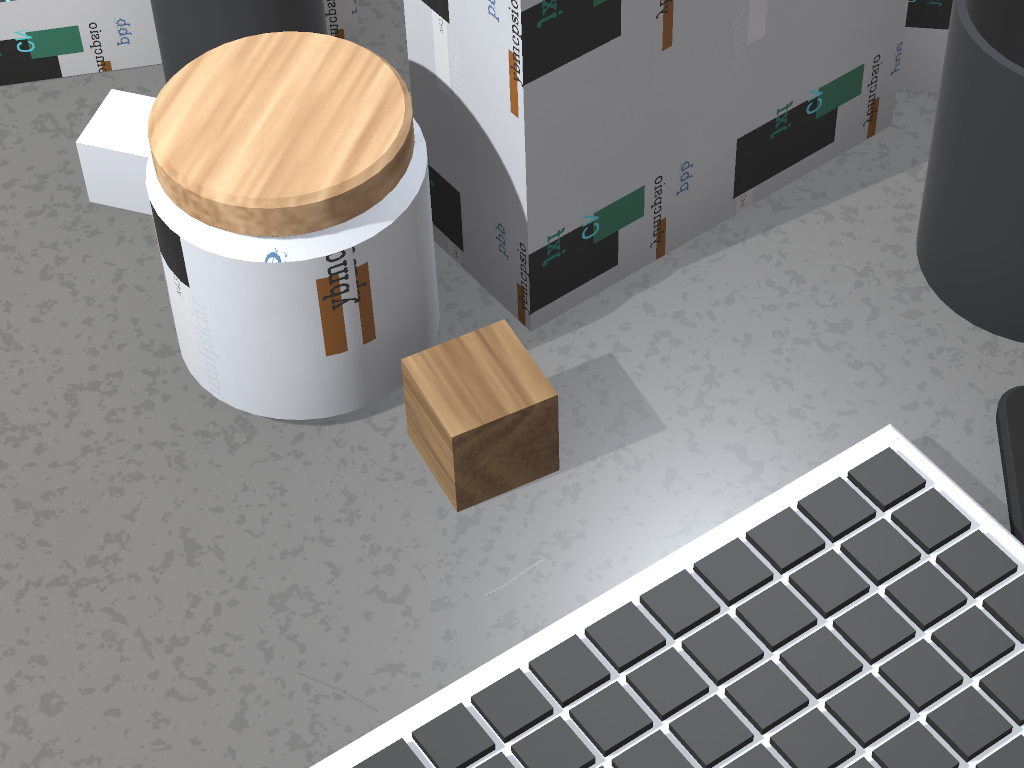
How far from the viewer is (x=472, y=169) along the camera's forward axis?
67.8 cm

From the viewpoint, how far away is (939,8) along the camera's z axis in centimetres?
74.4

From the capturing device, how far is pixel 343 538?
648mm

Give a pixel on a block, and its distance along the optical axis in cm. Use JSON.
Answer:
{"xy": [481, 414], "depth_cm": 63.3}

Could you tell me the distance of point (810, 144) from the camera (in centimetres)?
73.7

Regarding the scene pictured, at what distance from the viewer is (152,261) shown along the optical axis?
2.388 feet

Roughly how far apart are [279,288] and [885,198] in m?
0.225

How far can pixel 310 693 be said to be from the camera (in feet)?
2.007

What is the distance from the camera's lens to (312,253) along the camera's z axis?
621 mm

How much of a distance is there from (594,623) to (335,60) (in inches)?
7.24

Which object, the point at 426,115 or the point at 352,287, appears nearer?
the point at 352,287

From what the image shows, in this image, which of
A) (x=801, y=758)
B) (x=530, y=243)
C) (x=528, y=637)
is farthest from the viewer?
(x=530, y=243)

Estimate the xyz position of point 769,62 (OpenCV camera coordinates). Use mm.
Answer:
(82, -102, 693)

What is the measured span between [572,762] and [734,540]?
87 millimetres

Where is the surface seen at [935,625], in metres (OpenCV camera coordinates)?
(0.117, 0.067, 0.604)

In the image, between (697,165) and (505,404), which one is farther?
(697,165)

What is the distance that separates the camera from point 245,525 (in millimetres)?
652

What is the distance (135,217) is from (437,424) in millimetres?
164
